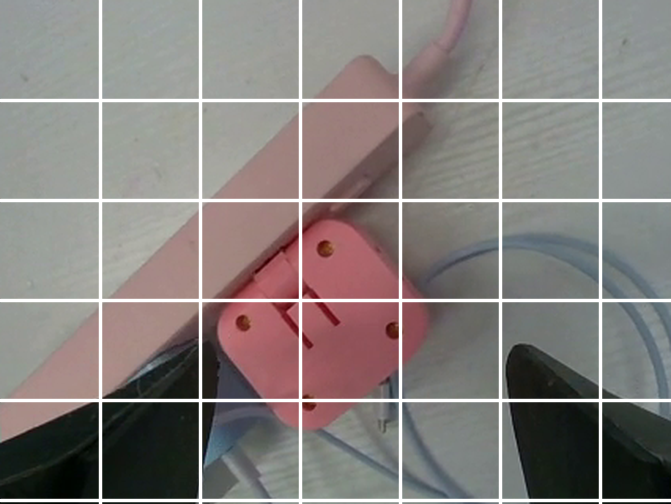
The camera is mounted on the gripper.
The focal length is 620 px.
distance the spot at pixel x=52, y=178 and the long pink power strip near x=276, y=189 138 mm
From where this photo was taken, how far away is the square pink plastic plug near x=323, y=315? 210 mm
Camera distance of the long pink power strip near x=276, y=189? 205 mm
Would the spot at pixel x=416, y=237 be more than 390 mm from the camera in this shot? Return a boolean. false
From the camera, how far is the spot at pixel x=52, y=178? 288 mm
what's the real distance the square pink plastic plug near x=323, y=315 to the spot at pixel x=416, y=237 52 mm
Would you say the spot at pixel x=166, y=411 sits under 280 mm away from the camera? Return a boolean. true
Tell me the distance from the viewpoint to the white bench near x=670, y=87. 205 mm
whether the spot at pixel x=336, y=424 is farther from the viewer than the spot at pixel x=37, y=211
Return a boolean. false
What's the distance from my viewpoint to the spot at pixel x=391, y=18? 233 mm
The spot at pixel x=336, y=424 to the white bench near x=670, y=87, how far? 177 mm
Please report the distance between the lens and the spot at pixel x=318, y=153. 201 mm
